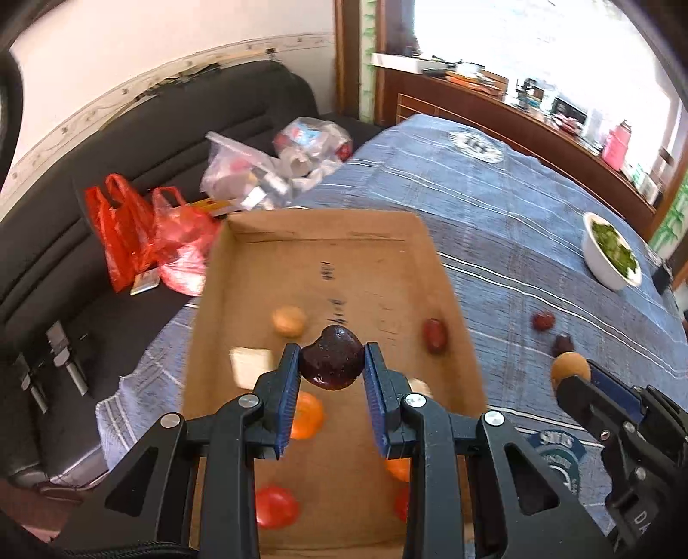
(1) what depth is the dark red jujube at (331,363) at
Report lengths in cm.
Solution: approx. 10.7 centimetres
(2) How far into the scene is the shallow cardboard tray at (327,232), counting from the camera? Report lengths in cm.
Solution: approx. 27.8 centimetres
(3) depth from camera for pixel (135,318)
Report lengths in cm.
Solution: approx. 61.2 centimetres
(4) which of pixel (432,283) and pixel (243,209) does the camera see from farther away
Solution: pixel (243,209)
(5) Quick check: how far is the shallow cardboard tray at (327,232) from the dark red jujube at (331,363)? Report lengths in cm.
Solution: approx. 19.1 centimetres
